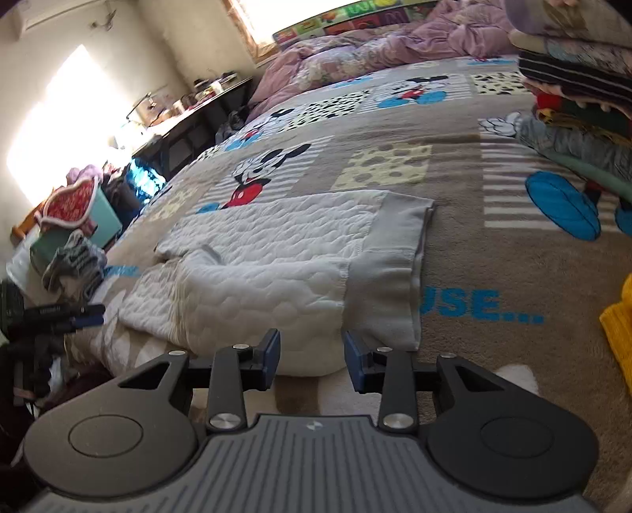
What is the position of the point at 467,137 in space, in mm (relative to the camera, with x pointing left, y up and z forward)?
(-253, 211, 398)

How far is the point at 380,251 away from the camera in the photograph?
0.840 feet

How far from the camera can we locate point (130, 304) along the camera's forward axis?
1.388 ft

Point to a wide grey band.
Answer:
(395, 268)

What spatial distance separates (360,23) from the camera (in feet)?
4.158

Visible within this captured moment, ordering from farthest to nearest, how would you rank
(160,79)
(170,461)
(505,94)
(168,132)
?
1. (160,79)
2. (168,132)
3. (505,94)
4. (170,461)

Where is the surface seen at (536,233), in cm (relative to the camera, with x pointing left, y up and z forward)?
(-21.6, 3.2, 22.1)

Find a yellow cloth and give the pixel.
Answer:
(620, 328)

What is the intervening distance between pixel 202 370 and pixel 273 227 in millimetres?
323

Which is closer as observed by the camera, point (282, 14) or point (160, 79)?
point (282, 14)

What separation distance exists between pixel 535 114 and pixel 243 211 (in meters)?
0.486

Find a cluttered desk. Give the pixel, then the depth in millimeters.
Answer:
(198,107), 1556 millimeters

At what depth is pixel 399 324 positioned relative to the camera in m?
0.221

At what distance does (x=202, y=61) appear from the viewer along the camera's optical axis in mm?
1799

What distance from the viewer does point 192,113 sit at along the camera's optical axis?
1.452 m

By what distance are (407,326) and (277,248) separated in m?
0.192

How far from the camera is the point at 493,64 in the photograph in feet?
2.339

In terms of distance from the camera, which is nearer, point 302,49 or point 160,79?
point 302,49

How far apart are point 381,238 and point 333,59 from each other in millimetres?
1402

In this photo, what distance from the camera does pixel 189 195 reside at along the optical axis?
0.754 metres
